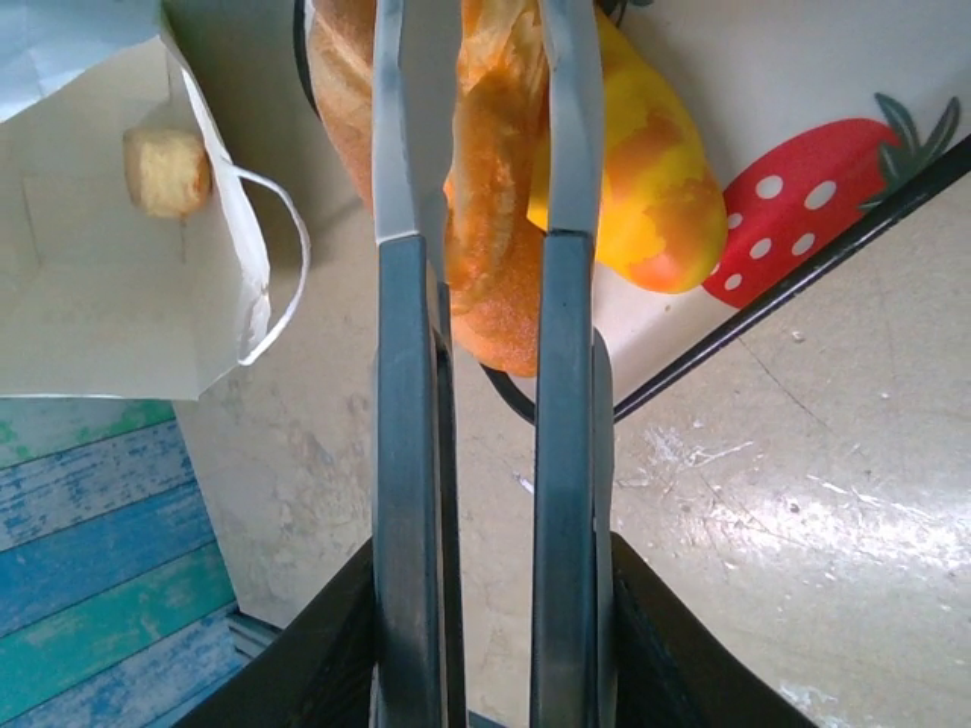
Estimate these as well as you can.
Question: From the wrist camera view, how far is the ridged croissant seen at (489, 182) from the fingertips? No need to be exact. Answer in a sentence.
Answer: Distance from the claw tips to the ridged croissant seen at (489, 182) is estimated at 9 cm.

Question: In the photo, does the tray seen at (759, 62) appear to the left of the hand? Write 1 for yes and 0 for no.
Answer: 0

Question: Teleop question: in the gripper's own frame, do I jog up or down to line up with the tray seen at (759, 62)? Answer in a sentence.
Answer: To aim directly at the tray seen at (759, 62), the end effector must shift, in its own frame, up.

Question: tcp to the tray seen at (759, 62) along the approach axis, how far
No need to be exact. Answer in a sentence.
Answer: For the fingertips to be even with the tray seen at (759, 62), the arm must advance 13 cm.

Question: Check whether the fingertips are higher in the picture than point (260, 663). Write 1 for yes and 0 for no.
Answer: 1.

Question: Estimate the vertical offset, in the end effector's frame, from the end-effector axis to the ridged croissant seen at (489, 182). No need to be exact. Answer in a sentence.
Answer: For the arm to point straight at the ridged croissant seen at (489, 182), its up/down shift in the gripper frame is 4 cm up.

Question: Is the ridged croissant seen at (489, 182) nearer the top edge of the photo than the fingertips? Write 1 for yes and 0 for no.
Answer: 1.

